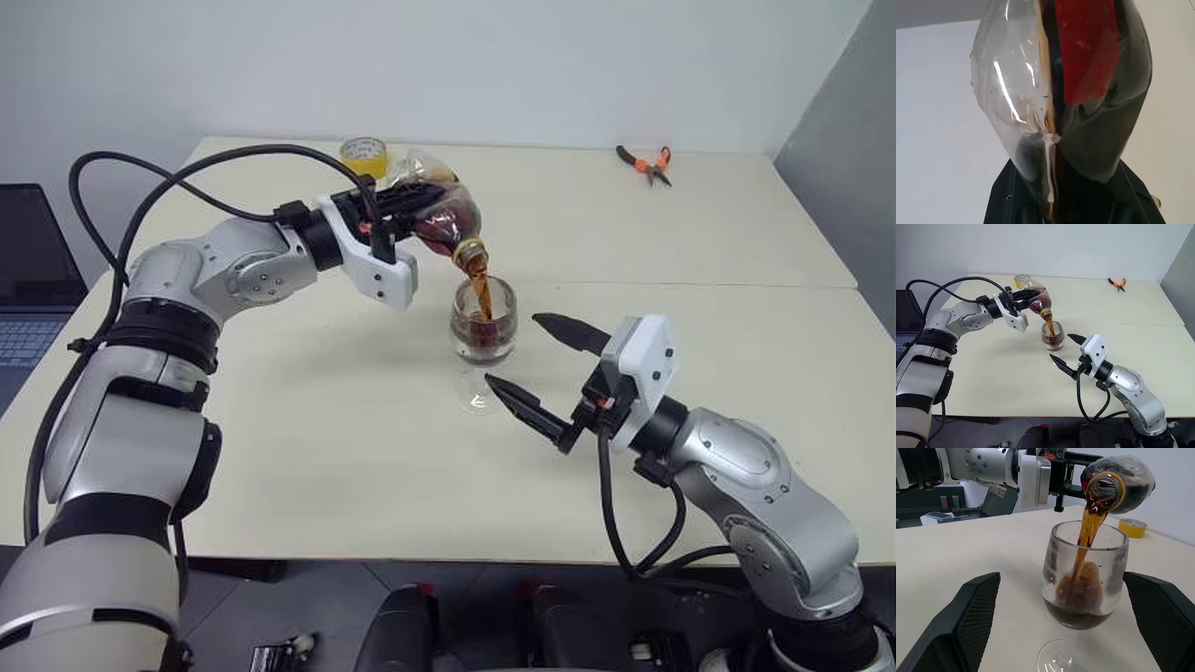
> Point (993, 209) is how far from the camera in cm? Round it. Return JSON.
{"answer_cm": 6}
> I want to know how far point (1013, 177) is from the camera. I need it in cm. Round it. Return JSON.
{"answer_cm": 7}
> How much distance separates the camera from point (999, 211) in cm? Round it. Return JSON.
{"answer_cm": 6}
> What distance separates point (1123, 165) from the camera in cm? Round it. Return JSON.
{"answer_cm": 8}
> Measure how far point (993, 209) and point (1123, 165) are from each other. I need it in cm. Round it. Return JSON.
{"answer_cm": 5}
> Measure how far point (999, 211) and point (1022, 191) are from each other. I need it in cm. Round it. Return JSON.
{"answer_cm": 1}
